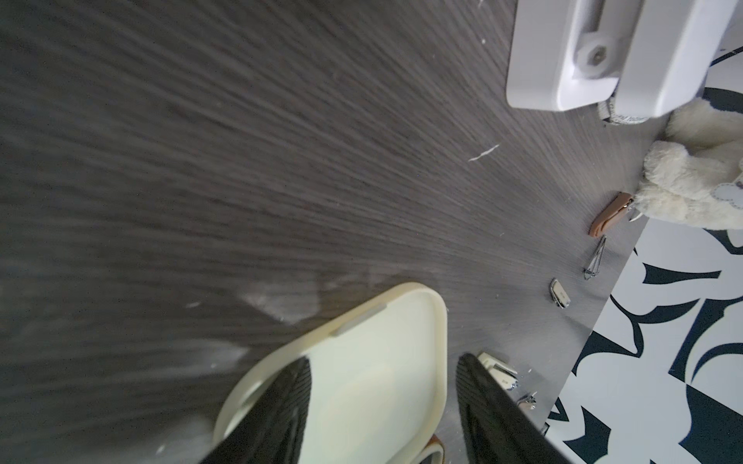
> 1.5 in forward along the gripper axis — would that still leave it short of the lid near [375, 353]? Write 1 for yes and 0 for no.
0
